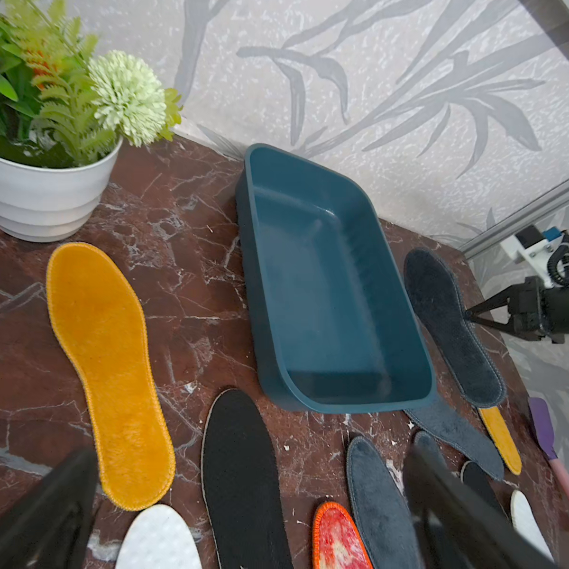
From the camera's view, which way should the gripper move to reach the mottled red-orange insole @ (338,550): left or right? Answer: right
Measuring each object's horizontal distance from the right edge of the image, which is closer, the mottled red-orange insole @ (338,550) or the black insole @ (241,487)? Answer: the mottled red-orange insole
